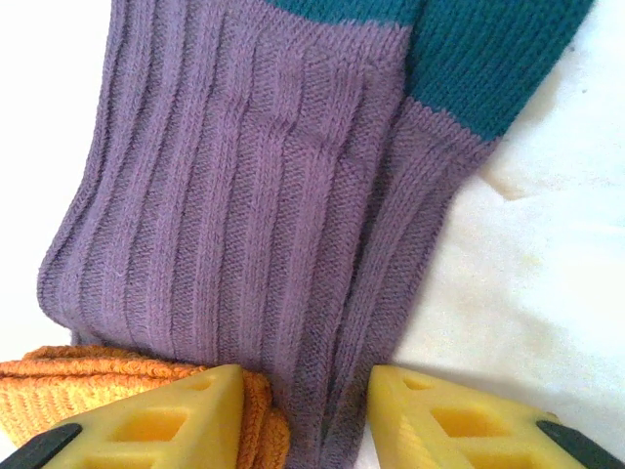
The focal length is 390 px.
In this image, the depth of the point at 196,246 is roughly 3.5 in.
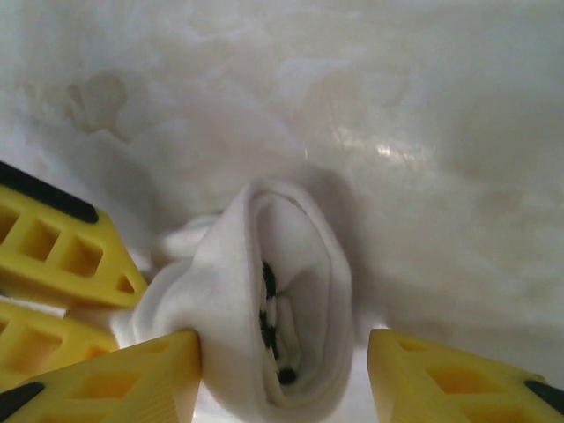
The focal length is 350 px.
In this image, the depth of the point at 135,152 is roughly 5.5 in.
